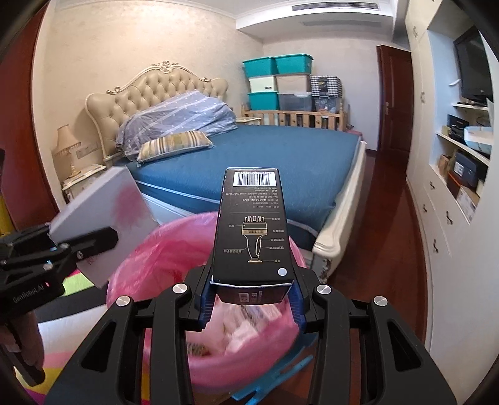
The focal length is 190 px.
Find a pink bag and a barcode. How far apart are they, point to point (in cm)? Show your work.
Pink bag: at (181, 245), depth ≈ 28.3 cm
Barcode: at (241, 178), depth ≈ 12.9 cm
Gap in the image plane ≈ 13.0 cm
Depth gap = 28.3 − 12.9 = 15.4 cm
Total distance = √(gap in the image plane² + depth gap²) = √(13.0² + 15.4²) = 20.2 cm
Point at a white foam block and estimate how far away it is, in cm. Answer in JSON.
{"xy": [113, 201], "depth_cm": 12.1}
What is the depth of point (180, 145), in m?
1.217
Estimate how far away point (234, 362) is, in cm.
11.2
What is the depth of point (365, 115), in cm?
279.1
